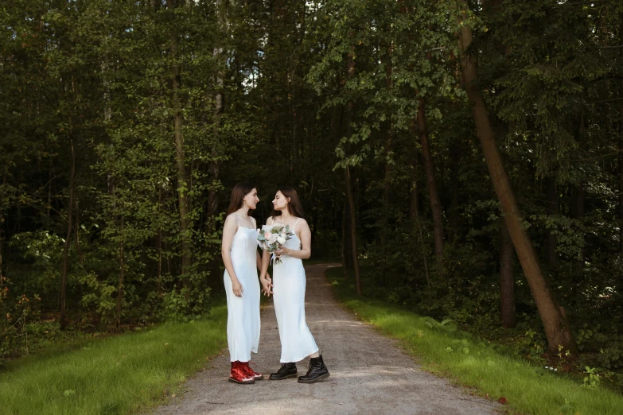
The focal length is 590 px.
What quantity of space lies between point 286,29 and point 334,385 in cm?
1688

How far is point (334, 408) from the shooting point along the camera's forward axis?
5176mm

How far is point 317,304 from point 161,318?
5982 millimetres

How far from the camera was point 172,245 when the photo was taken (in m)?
14.5

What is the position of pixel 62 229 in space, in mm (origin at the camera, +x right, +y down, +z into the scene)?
(-7469, 656, 17828)

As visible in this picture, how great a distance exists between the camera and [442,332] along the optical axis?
35.0ft

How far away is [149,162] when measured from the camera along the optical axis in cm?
1413

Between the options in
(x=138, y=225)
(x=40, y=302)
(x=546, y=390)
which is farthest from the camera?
(x=40, y=302)

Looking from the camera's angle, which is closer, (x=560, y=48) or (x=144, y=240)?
(x=560, y=48)

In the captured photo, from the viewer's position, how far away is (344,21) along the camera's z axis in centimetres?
1127

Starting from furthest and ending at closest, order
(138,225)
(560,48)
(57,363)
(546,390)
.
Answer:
(138,225), (560,48), (57,363), (546,390)

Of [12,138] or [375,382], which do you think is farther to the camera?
[12,138]

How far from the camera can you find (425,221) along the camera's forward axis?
1994 cm

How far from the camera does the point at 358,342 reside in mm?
9805

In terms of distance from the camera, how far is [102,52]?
13.2m

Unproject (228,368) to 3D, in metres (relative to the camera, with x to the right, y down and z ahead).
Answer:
(-1.04, 2.02, 7.44)

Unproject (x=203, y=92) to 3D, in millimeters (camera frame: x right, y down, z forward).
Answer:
(-2477, -2632, 13609)

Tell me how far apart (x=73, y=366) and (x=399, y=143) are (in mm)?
15064

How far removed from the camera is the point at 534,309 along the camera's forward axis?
17797 millimetres

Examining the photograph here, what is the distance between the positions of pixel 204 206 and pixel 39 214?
539cm

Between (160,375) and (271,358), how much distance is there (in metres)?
2.01

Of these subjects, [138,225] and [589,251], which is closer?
[138,225]

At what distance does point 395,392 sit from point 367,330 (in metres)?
6.04
